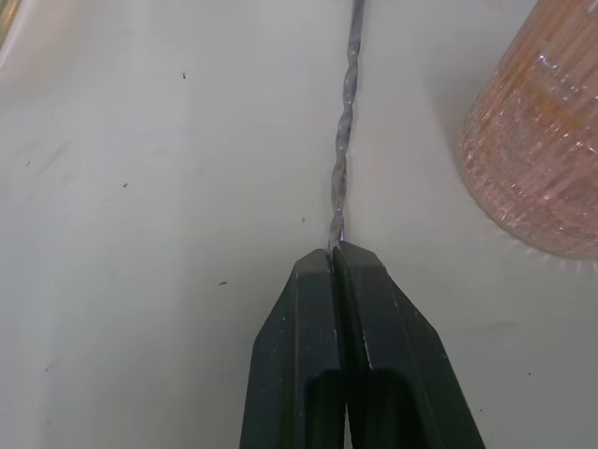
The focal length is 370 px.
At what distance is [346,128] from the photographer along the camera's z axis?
0.401 ft

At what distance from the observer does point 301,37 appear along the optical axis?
0.462ft

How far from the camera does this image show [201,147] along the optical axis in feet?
0.39

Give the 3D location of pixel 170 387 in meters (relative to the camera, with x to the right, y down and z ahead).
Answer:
(-0.031, 0.040, 0.090)

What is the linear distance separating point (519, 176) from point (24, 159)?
0.15 meters

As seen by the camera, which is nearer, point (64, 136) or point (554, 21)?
point (554, 21)

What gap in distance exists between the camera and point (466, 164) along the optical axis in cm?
12.0

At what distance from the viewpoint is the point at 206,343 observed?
0.308ft

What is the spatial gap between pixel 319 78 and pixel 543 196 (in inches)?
3.19

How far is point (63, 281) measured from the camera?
0.10 meters

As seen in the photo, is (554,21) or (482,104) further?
(482,104)

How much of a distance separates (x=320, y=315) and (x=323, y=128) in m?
0.07

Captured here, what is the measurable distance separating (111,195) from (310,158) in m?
0.06

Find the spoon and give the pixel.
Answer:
(341, 149)

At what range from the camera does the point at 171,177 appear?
114 millimetres

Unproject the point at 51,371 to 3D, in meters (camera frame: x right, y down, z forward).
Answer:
(-0.061, 0.037, 0.091)

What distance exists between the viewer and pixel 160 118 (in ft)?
0.40
